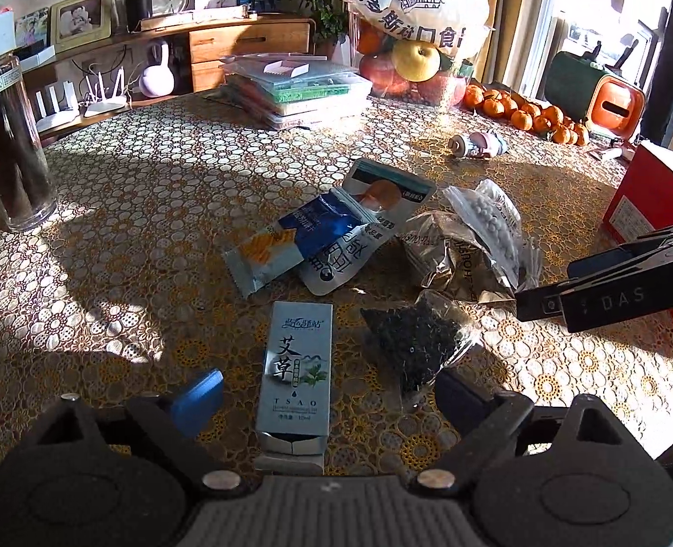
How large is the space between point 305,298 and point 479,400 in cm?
14.4

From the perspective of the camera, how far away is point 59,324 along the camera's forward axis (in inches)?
7.65

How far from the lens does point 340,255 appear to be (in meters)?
0.241

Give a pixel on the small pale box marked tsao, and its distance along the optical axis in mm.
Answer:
(297,372), 157 mm

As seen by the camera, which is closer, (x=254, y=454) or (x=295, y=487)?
(x=295, y=487)

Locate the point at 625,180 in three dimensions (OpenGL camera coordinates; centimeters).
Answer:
(31.1, 10.2, -29.3)

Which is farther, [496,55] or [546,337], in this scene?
[496,55]

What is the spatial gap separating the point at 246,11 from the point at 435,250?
5.313 ft

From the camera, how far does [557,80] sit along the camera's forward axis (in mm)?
563

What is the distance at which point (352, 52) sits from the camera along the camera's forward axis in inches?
19.21

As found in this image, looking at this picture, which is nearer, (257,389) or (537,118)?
(257,389)

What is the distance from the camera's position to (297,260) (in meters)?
0.225

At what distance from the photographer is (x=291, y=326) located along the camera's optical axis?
0.572ft

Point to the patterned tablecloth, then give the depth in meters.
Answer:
(148, 204), 0.289 meters

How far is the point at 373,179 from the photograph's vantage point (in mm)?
272

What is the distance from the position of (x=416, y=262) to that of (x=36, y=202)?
338 mm

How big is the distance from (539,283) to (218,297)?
239 millimetres

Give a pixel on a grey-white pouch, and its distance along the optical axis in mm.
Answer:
(363,233), 249 mm

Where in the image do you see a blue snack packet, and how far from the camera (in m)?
(297, 243), 0.223 m

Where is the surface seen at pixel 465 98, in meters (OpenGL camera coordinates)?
(0.212, 0.286, -0.524)

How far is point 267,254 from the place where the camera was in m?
0.223
